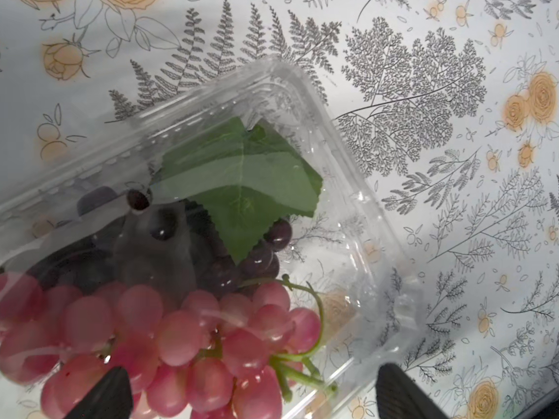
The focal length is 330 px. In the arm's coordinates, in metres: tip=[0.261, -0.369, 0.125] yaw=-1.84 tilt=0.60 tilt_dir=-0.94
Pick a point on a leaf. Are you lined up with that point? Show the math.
Leaf: at (163, 40)
Going straight down, the gripper lands at: (177, 282)
Gap right in the picture ≈ -0.009 m
Gap up in the picture ≈ 0.129 m
Picture right, in the arm's axes = (cos(yaw), sin(yaw)) = (cos(-1.84), sin(-1.84)) = (-0.266, -0.964)
Picture up, in the arm's axes = (-sin(yaw), cos(yaw)) = (0.964, -0.266)
Move = gap right × picture right + gap up × picture up = -0.009 × (-0.266, -0.964) + 0.129 × (0.964, -0.266) = (0.127, -0.026) m
Goal = tip + move = (0.261, -0.369) + (0.127, -0.026) = (0.388, -0.395) m
Length of the move = √(0.127² + (-0.026)²) = 0.130 m
Lined up (within 0.02 m)? 0.130 ≥ 0.02, so no
